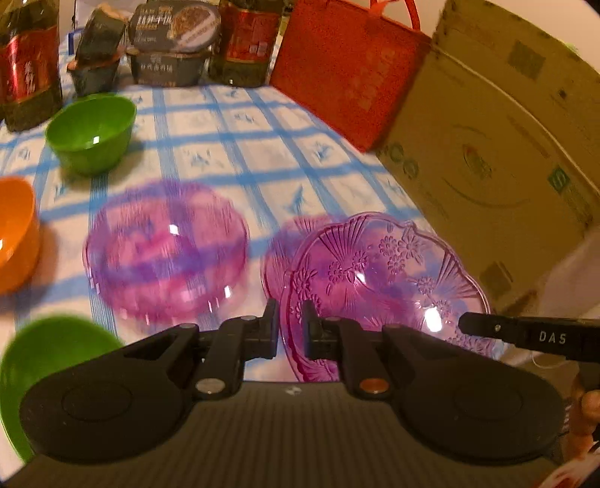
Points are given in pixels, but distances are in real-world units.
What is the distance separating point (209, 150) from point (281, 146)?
0.432 feet

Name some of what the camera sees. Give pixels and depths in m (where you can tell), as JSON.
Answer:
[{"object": "clear pink bowl", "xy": [164, 251]}, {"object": "big cardboard box", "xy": [494, 149], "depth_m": 0.320}, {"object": "orange bowl", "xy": [14, 233]}, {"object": "clear pink plate", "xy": [382, 270]}, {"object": "blue-checked tablecloth", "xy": [233, 149], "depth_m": 0.443}, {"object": "red bag", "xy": [345, 71], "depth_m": 0.485}]

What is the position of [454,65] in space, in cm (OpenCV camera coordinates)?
(26.7, -28.2, 33.7)

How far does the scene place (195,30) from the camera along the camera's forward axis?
445 millimetres

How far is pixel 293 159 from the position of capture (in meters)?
0.47

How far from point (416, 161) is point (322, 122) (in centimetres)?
22.9

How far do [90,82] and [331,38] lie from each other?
0.52m

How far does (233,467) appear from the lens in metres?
0.04

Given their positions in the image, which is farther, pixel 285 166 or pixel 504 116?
pixel 285 166

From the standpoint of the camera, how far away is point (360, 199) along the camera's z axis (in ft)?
1.49

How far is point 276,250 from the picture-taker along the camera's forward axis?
0.982 ft

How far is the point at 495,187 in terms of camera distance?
1.098 feet

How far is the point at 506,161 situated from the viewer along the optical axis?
30.8 centimetres

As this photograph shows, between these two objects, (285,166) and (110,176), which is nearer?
(110,176)

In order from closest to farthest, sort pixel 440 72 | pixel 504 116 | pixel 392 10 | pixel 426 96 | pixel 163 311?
pixel 163 311, pixel 504 116, pixel 440 72, pixel 426 96, pixel 392 10

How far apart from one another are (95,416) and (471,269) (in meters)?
0.50

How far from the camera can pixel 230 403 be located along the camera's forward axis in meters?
0.05

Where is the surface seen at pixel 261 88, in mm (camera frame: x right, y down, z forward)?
(-76, -370, 622)
